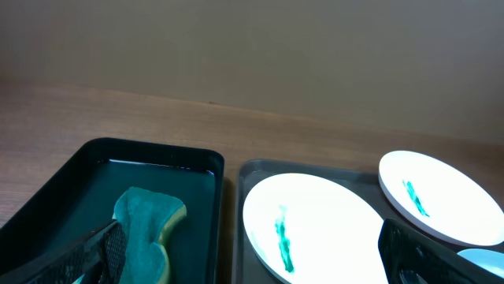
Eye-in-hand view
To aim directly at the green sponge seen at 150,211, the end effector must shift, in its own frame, down.
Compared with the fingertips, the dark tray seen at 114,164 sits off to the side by 7.7 in left.
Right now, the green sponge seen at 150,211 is 8.2 in from the gripper tips.
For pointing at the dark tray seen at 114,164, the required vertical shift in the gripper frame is down.
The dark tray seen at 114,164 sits 14.3 in from the camera.
